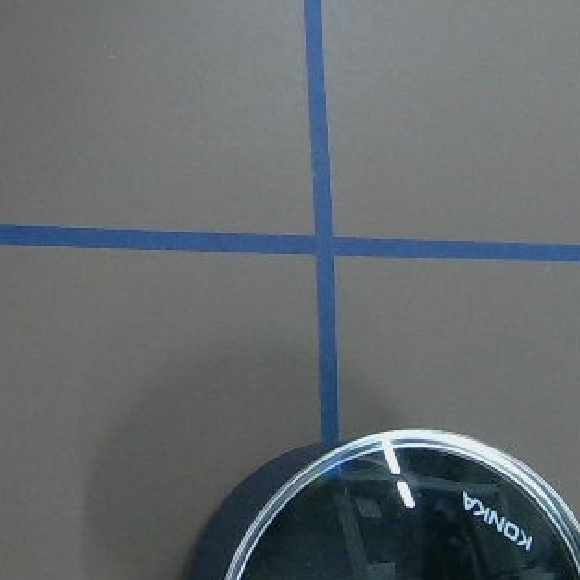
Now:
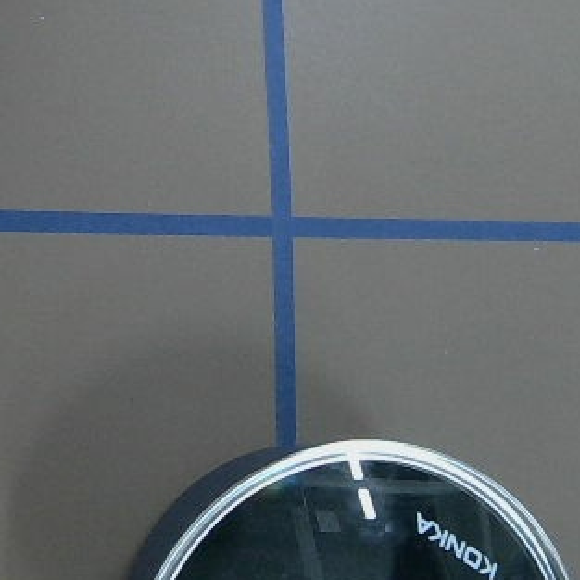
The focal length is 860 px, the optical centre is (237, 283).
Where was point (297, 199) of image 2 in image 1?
[337, 221]
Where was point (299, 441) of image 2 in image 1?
[342, 437]
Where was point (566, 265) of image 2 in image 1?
[575, 283]
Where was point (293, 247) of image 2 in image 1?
[334, 264]
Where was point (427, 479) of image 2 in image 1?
[464, 468]
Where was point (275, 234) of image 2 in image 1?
[318, 252]
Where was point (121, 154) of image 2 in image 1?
[182, 179]
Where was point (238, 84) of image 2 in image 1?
[285, 117]
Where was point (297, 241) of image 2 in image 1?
[338, 259]
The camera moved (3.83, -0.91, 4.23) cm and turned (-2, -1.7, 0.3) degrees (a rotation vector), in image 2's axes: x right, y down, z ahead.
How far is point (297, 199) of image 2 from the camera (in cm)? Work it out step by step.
In image 1: (337, 221)
Lens distortion: small
With the camera's turn undone = (337, 221) rotated by (2, 1.7, -0.3) degrees = (363, 190)
Disparity in x = 363 - 297 = 66 px
Pixels from centre = 363 - 237 = 126 px
Depth = (focal length * move right - pixels from centre * move ahead) / disparity = (860 * 3.83 - 126 * 4.23) / 66 = (3293.8 - 532.98) / 66 = 2760.82 / 66 = 41.8 cm
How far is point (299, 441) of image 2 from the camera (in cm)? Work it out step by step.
In image 1: (342, 437)
Lens distortion: small
With the camera's turn undone = (342, 437) rotated by (2, 1.7, -0.3) degrees = (368, 406)
Disparity in x = 368 - 299 = 69 px
Pixels from centre = 368 - 237 = 131 px
Depth = (focal length * move right - pixels from centre * move ahead) / disparity = (860 * 3.83 - 131 * 4.23) / 69 = (3293.8 - 554.13) / 69 = 2739.67 / 69 = 39.7 cm
